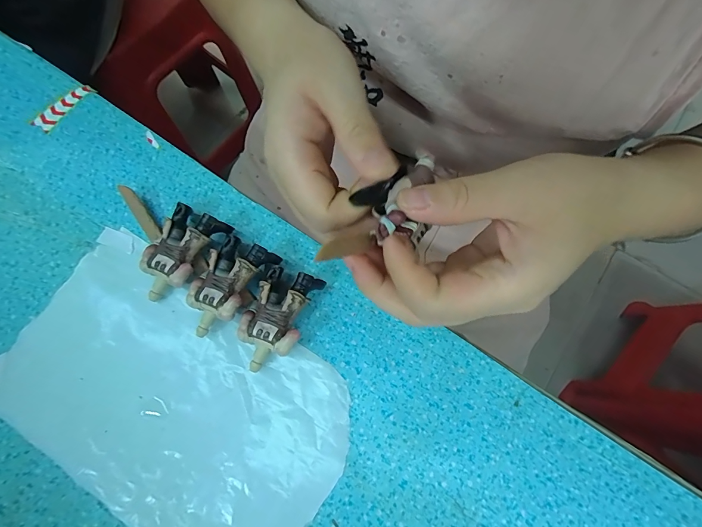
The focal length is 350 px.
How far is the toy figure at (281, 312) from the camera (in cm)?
20.0
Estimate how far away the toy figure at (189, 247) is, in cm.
21.0
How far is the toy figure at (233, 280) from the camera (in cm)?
20.4
